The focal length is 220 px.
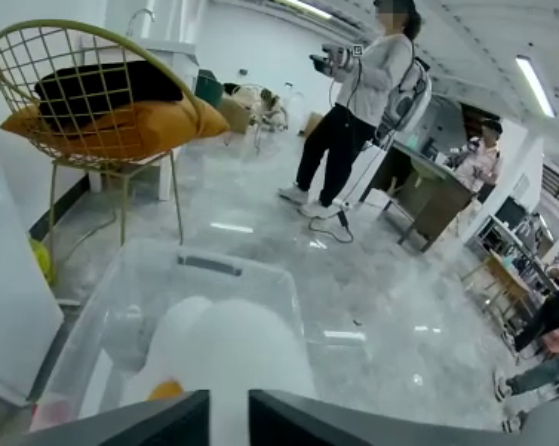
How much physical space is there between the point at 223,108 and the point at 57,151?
115.92 inches

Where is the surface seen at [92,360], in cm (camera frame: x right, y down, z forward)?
(-34.1, 24.2, 26.5)

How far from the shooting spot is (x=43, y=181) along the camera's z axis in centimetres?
62.0

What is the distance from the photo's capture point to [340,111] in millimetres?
1504

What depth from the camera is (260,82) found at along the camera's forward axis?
4.854 meters

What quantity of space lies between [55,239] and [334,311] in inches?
49.82

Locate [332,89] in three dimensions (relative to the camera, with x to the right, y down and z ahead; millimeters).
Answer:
(1292, -3077, 5148)

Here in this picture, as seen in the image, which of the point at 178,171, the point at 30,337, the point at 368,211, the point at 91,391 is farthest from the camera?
the point at 368,211

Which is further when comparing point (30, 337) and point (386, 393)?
point (386, 393)

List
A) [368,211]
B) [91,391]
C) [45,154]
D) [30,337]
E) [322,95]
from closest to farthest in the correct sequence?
[91,391]
[30,337]
[45,154]
[368,211]
[322,95]

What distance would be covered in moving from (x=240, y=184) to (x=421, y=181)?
1.692 m

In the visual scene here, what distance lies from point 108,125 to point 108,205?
0.852 metres

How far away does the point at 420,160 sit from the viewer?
78.17 inches

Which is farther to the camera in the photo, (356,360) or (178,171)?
(178,171)

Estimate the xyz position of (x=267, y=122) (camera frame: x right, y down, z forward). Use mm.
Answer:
(-177, -1971, 4421)

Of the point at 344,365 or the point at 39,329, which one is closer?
the point at 39,329

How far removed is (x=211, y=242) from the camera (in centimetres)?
101.6

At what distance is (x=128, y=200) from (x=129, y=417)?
1.273m

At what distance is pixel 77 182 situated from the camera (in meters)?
0.895

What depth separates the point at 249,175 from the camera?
1.966 metres

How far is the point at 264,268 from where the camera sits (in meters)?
0.577

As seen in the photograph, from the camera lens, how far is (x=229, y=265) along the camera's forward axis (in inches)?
22.02

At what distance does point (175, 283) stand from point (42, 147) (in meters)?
0.484
